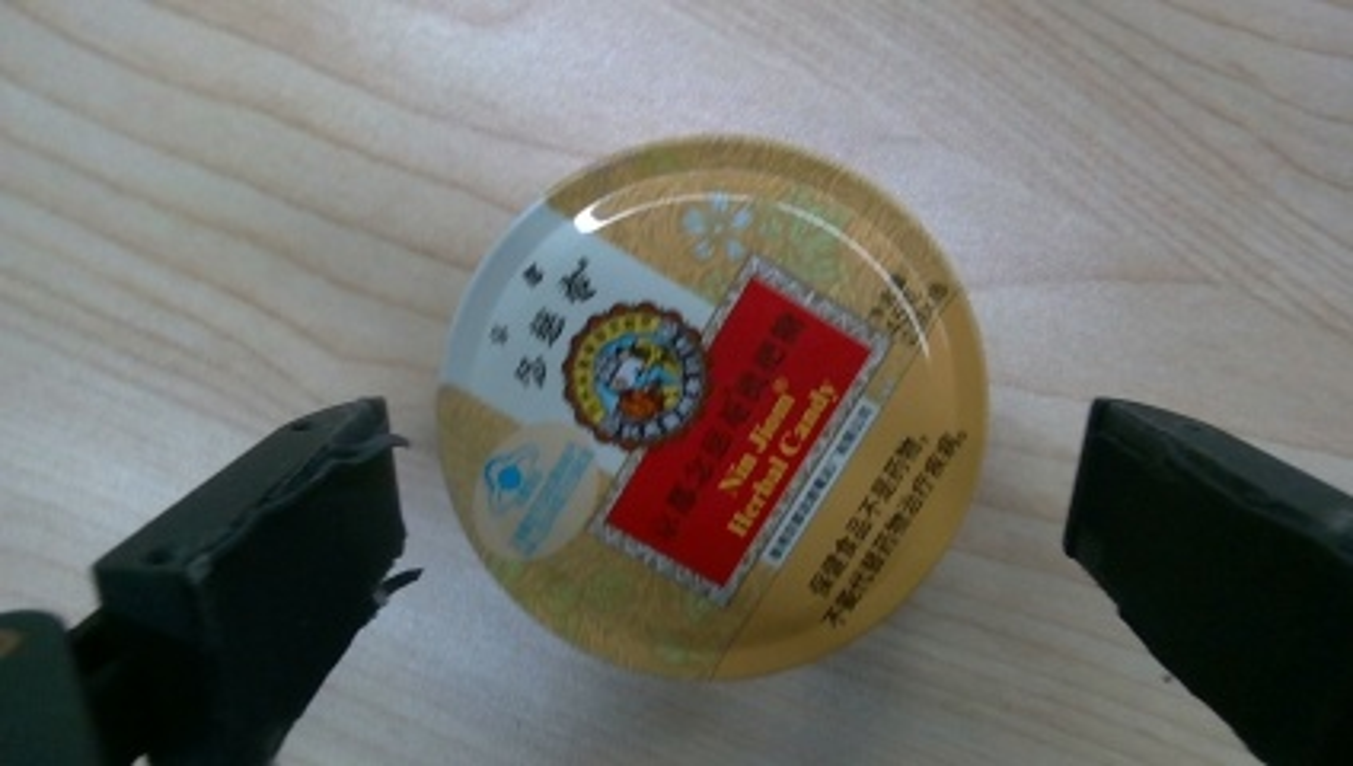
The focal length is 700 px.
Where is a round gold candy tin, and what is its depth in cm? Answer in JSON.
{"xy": [713, 397], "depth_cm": 8.6}
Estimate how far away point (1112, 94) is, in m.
0.107
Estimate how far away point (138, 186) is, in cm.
10.1
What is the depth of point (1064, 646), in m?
0.120
